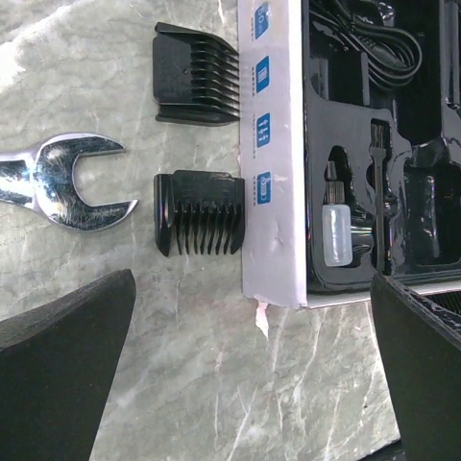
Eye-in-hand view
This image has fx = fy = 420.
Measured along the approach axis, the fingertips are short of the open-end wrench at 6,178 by 51 mm.
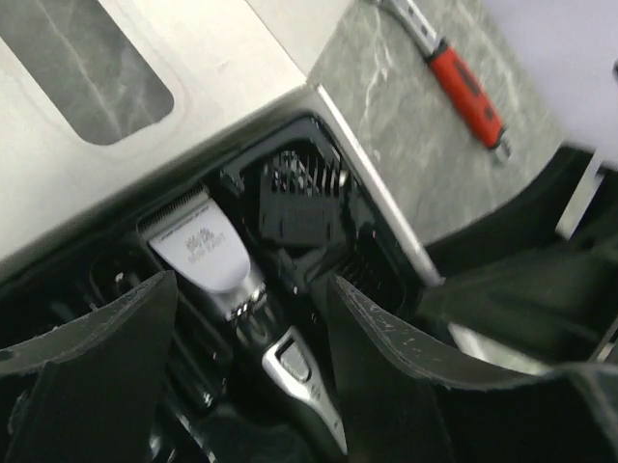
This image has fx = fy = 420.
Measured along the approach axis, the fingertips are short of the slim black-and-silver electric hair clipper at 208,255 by 34 mm.
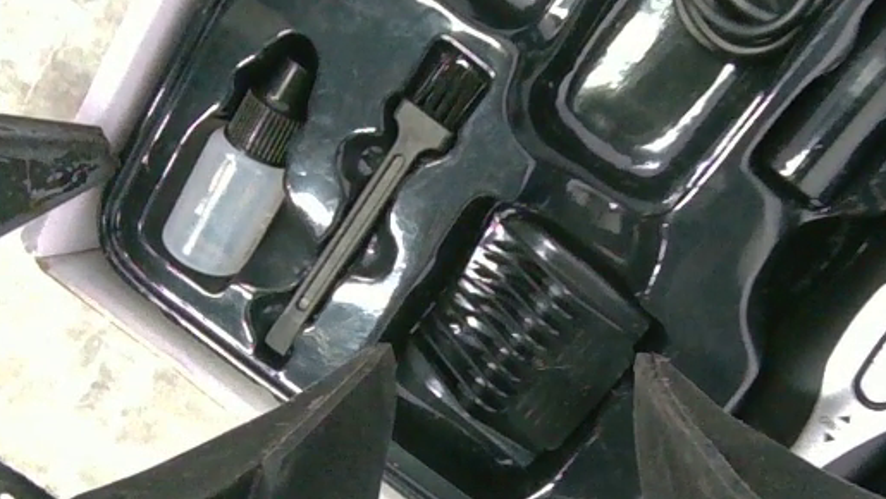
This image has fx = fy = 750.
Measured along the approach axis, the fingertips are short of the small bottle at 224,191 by 40 mm.
